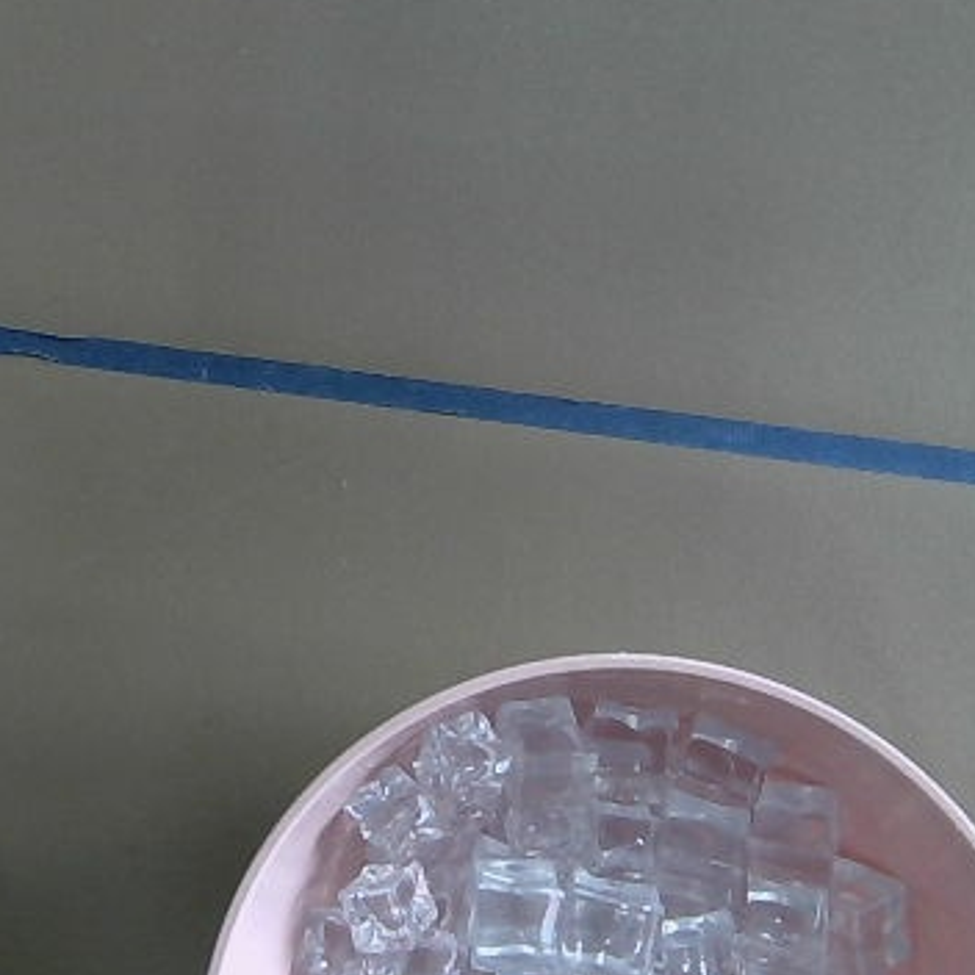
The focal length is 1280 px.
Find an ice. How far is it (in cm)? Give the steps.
Location: (389, 907)
Endpoints: (373, 866), (404, 949)
Size in the image = √((404 − 373)² + (949 − 866)²) = 89 px
Physical size ≈ 2.4 cm
Distance = focal length × physical size / size in the image = 1280 × 2.4 / 89 = 34.5 cm
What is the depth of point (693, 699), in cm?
33.1
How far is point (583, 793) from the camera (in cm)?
34.5
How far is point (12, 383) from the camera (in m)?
0.413
